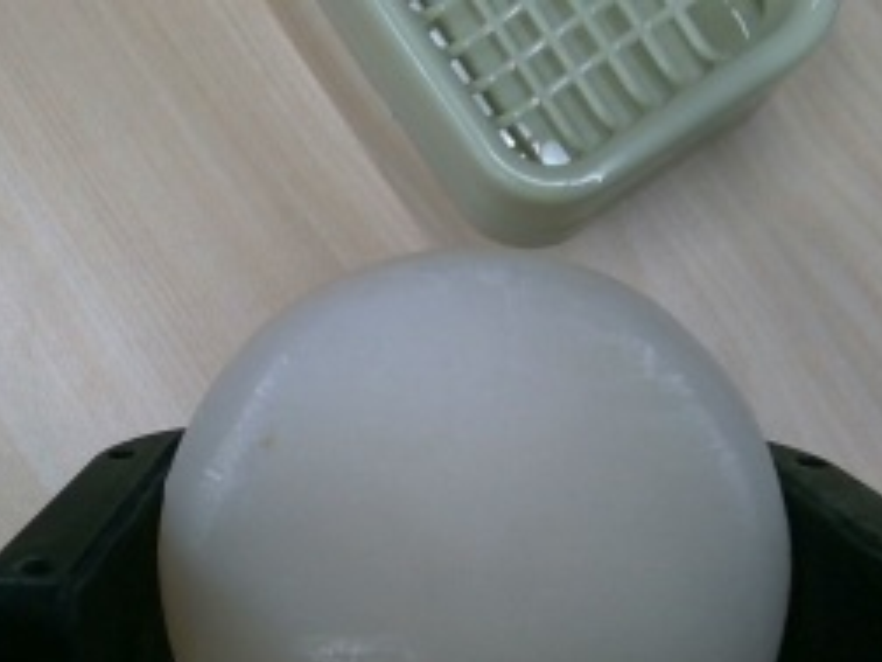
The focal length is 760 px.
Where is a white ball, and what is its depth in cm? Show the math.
Position in the image: (477, 544)
Opposite edges: (162, 546), (785, 546)
Span in pixels = 785 - 162 = 623 px
True span ≈ 6.3 cm
Distance from the camera = focal length × true span / span in pixels = 760 × 6.3 / 623 = 7.7 cm
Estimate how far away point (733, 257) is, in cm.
18.2
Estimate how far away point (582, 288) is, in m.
0.075
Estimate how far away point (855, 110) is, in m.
0.180
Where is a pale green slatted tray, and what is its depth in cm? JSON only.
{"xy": [551, 96], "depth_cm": 17.4}
